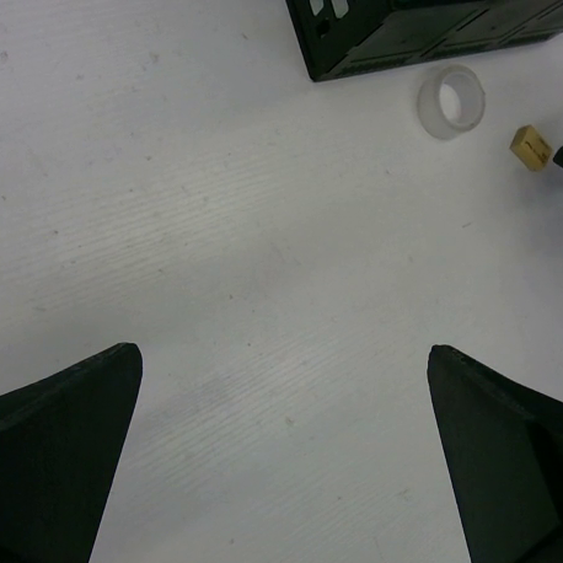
Operator: Is the small yellow block sitting left or right of the fingertips? Use a full sentence.
Robot: With the gripper as reference, the small yellow block sits to the right.
Operator: Tell me the distance between the camera and the small yellow block. Use a full sentence.
Robot: The camera's distance to the small yellow block comes out to 38.8 cm.
